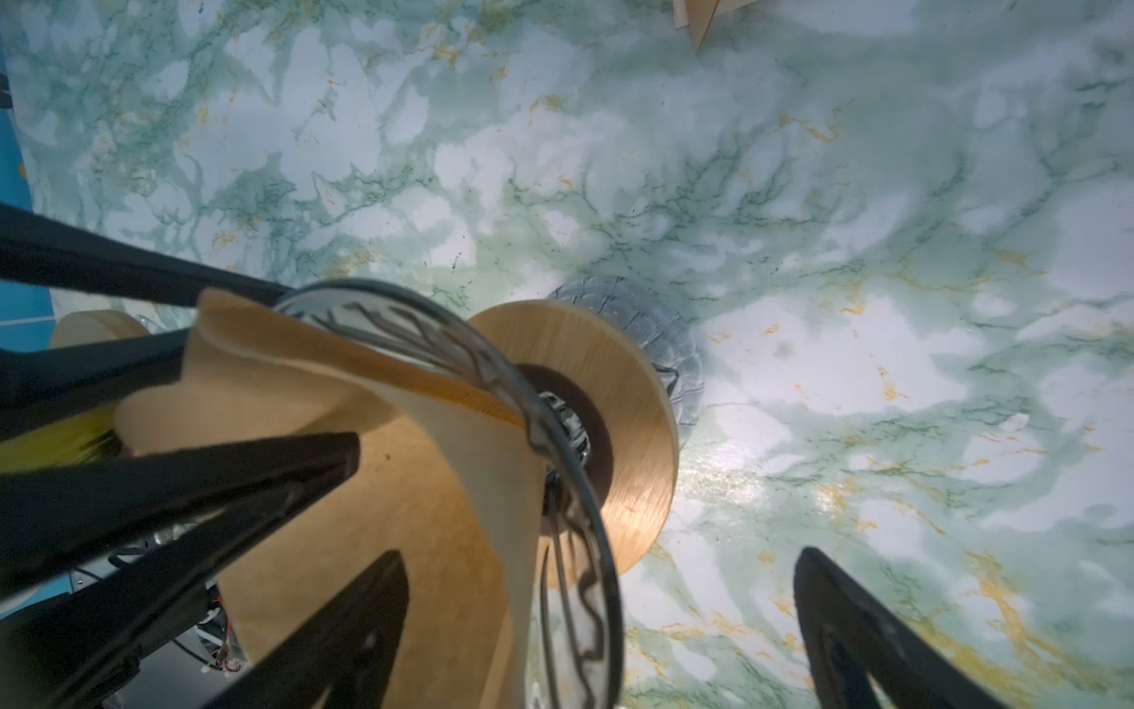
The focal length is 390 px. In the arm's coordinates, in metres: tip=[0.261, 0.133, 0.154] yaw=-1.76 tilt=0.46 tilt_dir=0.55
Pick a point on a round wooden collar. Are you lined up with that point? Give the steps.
Round wooden collar: at (557, 341)
Spot straight below the gripper: (631, 492)
Error right in the picture: about -0.026 m
Error up in the picture: about 0.046 m
Picture right, in the arm's axes = (cos(yaw), sin(yaw)) = (cos(-1.76), sin(-1.76)) = (-0.188, -0.982)
Picture up, in the arm's axes = (-sin(yaw), cos(yaw)) = (0.982, -0.188)
Move = error right * picture right + error up * picture up = -0.026 * (-0.188, -0.982) + 0.046 * (0.982, -0.188) = (0.050, 0.017) m
New position = tip + move = (0.261, 0.133) + (0.050, 0.017) = (0.311, 0.150) m
Length of the move = sqrt(0.050^2 + 0.017^2) = 0.053 m
Lined up (within 0.02 m)? 0.053 >= 0.02, so no
